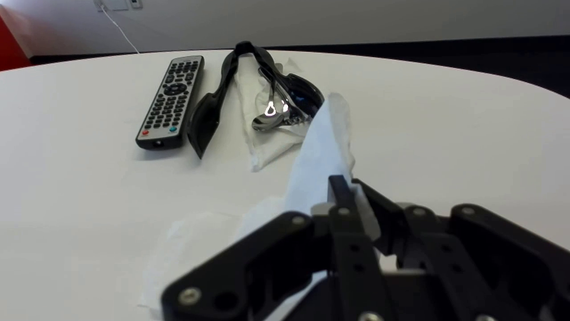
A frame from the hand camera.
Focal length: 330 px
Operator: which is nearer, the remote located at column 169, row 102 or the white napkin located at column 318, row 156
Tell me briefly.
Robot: Closer: the white napkin
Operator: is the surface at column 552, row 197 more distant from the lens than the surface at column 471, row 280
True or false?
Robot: True.
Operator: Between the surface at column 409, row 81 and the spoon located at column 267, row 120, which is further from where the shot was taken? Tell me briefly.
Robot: My answer is the surface at column 409, row 81.
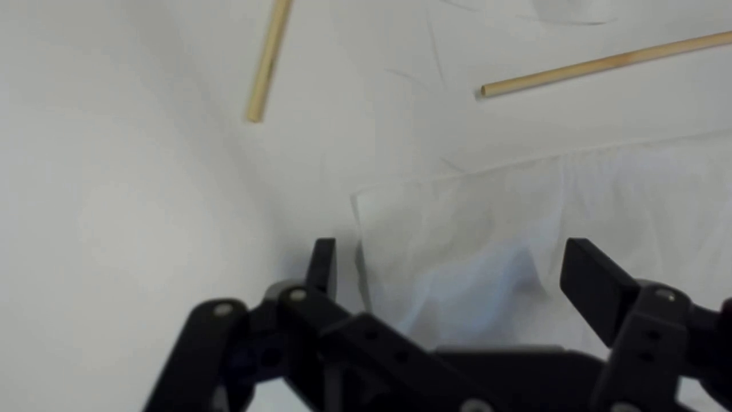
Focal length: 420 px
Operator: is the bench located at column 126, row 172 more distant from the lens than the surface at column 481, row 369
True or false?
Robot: True.
